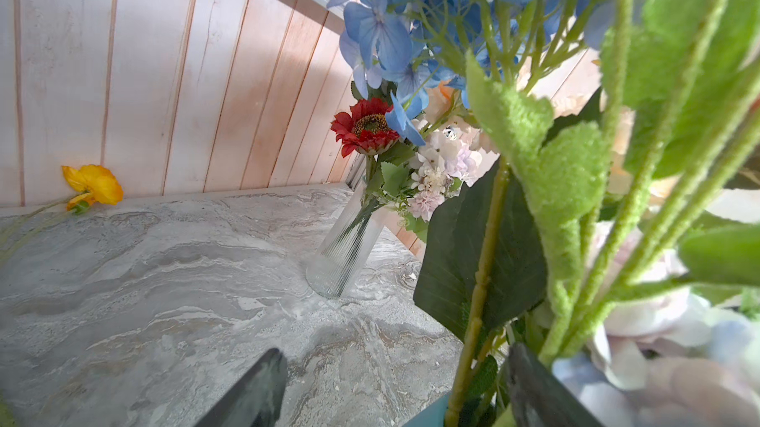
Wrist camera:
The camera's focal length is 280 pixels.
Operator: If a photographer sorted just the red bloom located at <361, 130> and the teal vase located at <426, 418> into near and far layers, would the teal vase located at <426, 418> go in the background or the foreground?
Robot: The foreground.
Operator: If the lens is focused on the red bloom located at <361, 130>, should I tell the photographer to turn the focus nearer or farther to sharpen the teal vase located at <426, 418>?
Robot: Nearer.
